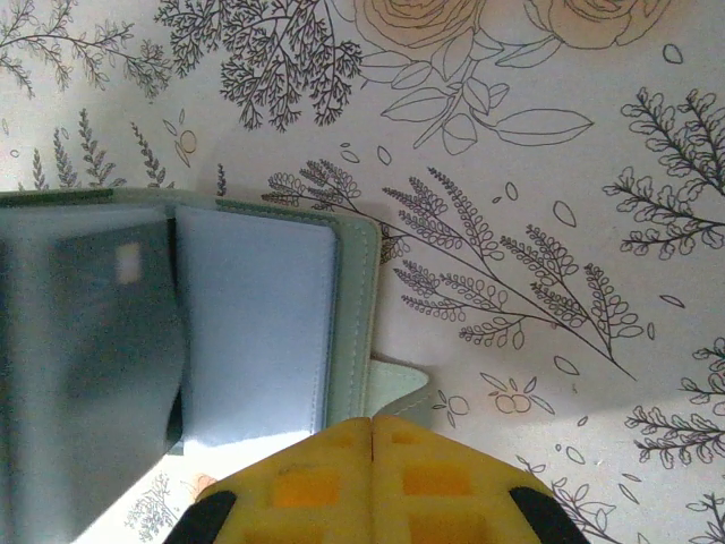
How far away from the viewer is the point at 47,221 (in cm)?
9.9

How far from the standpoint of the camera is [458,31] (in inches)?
4.14

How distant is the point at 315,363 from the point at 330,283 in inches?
0.97

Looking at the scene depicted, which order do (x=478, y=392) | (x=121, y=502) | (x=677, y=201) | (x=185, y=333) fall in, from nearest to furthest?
1. (x=677, y=201)
2. (x=478, y=392)
3. (x=185, y=333)
4. (x=121, y=502)

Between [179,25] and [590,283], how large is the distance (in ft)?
0.475

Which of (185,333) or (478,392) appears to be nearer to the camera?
(478,392)

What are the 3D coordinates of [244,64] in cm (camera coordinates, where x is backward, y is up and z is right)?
(-13.3, 6.3, -3.7)

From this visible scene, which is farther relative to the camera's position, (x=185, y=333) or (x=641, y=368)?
(x=185, y=333)

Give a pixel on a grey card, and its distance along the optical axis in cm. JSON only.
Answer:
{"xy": [102, 329], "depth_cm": 11.4}

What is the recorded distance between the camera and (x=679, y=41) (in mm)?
87

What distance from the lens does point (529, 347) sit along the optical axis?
111 mm

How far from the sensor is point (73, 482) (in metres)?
0.113

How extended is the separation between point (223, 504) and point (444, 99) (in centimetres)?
9.8

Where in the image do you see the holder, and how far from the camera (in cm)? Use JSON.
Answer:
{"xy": [351, 317], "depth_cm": 12.4}

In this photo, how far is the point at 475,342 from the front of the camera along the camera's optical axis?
0.117 metres

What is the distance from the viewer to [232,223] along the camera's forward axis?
0.415ft

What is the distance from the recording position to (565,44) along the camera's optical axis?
96mm

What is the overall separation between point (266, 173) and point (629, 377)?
11.3 centimetres

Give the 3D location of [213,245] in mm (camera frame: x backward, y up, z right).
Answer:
(-130, 8, -45)
